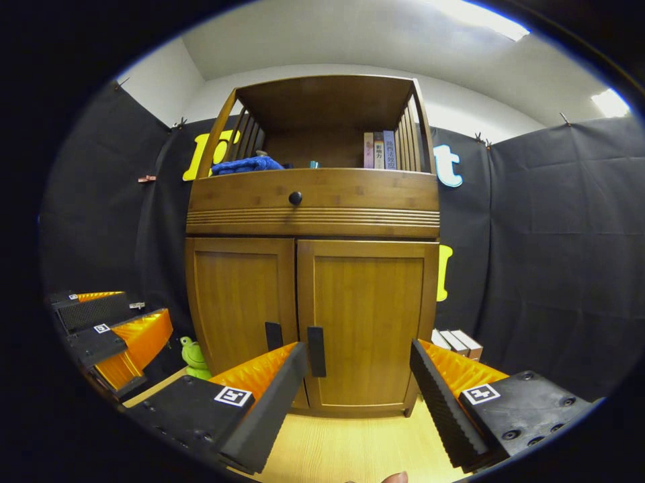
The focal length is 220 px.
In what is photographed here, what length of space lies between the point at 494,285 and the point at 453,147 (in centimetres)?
91.2

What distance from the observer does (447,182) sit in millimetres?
916

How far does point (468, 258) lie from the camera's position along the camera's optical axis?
0.924 meters

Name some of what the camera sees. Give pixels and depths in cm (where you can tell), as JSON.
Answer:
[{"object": "blue folded cloth", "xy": [246, 164], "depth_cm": 47.5}, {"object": "pale wooden table", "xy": [355, 449]}, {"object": "brown wooden double-door shoe cabinet", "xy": [312, 268], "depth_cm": 40.4}]

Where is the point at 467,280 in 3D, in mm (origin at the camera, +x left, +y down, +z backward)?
(-755, 231, -923)

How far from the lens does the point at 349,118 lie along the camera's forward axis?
709 millimetres

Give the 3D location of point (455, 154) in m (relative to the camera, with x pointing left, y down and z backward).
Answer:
(-0.721, -0.568, -0.940)

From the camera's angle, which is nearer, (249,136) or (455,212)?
(249,136)

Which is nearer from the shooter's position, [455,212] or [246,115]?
[246,115]

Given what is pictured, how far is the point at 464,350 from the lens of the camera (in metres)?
0.420

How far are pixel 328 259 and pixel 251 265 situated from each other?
158 millimetres

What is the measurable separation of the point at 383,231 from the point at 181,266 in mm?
953

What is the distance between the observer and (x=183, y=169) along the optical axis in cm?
88.4

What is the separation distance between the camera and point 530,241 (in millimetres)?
661

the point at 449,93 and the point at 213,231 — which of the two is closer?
the point at 213,231

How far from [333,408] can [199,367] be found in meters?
0.459

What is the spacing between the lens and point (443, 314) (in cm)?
93.0

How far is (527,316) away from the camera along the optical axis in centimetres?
60.6
